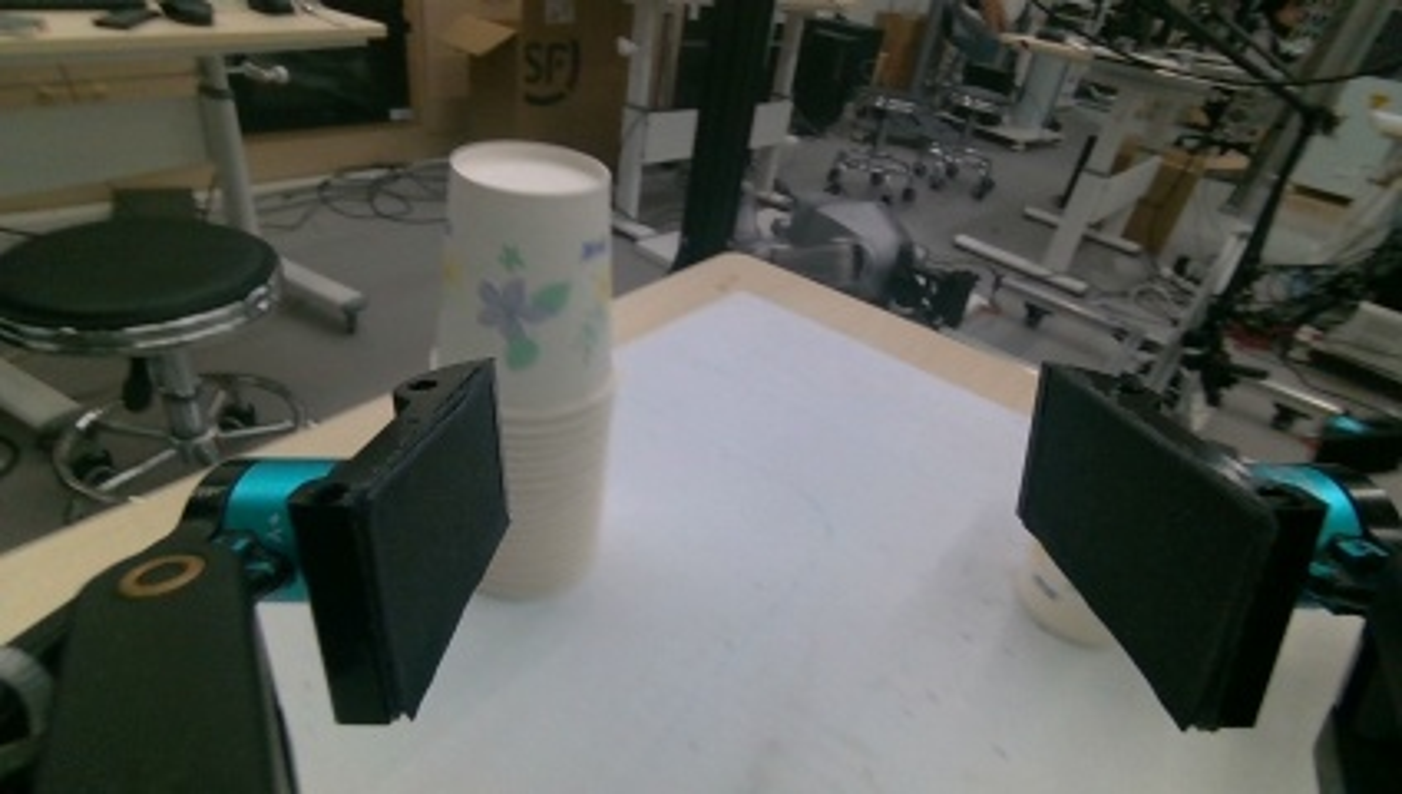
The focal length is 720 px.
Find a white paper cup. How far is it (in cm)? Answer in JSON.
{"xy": [527, 239], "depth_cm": 23.0}
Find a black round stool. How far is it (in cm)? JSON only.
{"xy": [130, 289], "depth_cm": 86.5}
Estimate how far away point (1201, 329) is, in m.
1.55
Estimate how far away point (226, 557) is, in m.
0.06
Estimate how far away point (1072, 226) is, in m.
2.39
